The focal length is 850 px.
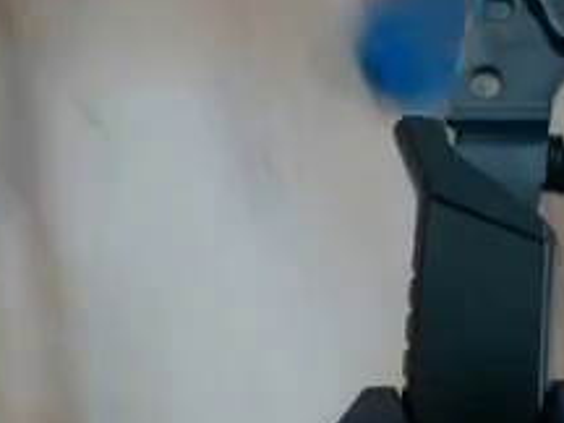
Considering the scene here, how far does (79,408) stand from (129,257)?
0.108ft

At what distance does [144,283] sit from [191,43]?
5.8 cm

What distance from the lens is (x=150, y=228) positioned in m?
0.186

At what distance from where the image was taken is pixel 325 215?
0.182 metres

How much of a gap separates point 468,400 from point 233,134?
4.40 inches

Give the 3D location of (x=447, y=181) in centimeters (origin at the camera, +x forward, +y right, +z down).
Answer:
(10.0, 2.0, -0.4)

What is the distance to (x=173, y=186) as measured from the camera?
0.622 feet

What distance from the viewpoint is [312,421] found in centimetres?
16.5

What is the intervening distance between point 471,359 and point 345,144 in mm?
99

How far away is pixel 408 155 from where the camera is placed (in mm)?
105

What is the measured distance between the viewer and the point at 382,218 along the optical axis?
18.0 cm

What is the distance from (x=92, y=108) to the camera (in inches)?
7.88

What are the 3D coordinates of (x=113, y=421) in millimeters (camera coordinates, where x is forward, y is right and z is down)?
(171, -33, 42)

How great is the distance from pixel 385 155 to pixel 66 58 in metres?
0.078

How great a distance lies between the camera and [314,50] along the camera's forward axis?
19.8 cm

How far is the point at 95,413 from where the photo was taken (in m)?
0.172

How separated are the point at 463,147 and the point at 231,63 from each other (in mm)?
106

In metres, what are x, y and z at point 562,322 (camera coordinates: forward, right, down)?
(0.165, 0.057, 0.022)
